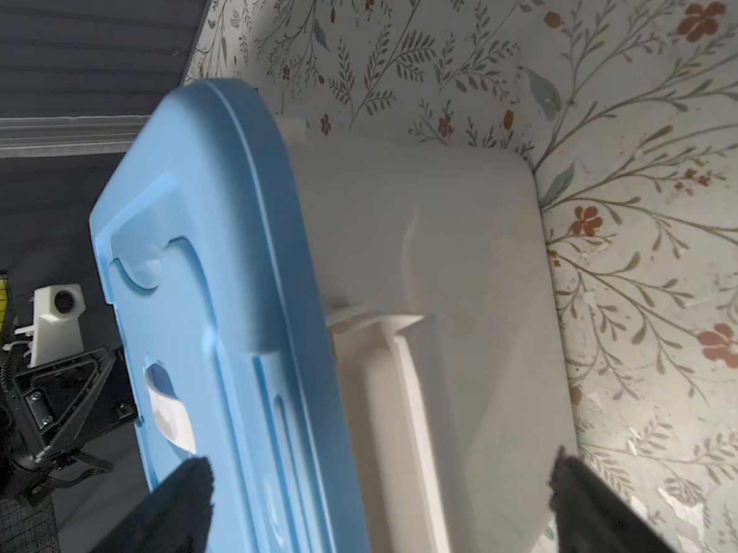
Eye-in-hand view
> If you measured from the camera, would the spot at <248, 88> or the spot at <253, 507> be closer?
spot at <248, 88>
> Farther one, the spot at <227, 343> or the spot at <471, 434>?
spot at <471, 434>
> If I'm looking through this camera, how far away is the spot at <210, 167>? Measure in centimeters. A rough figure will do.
10
